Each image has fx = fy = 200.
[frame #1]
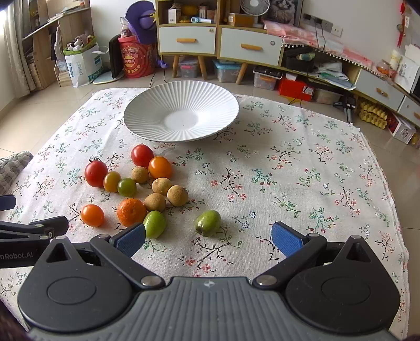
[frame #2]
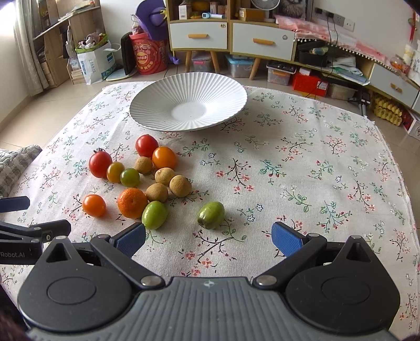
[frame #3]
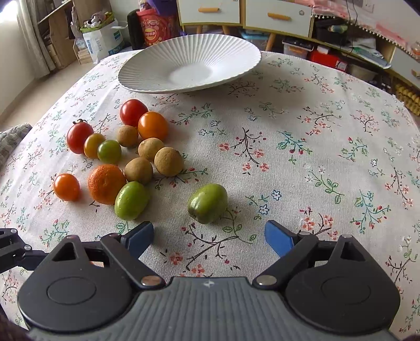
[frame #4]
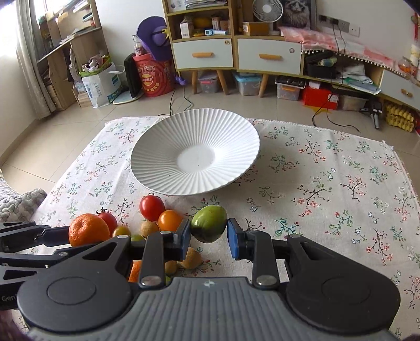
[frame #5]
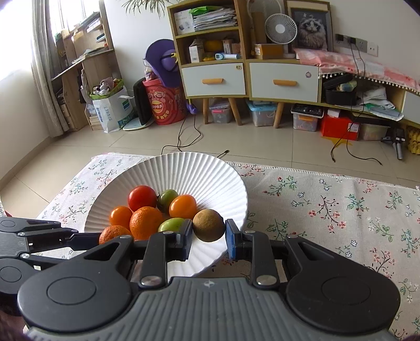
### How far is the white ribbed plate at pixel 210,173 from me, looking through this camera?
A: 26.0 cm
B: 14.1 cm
A

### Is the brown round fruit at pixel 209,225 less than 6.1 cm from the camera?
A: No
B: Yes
A

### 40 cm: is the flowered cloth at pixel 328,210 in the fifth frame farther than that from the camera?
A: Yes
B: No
B

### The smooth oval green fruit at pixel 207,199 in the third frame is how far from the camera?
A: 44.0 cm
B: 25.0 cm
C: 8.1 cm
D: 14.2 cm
D

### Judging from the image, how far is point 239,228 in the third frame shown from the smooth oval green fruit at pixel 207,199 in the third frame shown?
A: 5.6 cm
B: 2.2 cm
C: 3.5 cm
C

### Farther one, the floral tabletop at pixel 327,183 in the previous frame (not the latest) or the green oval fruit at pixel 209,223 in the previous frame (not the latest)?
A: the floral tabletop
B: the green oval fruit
A

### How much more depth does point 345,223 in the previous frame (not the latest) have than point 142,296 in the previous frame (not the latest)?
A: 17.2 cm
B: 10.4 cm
A

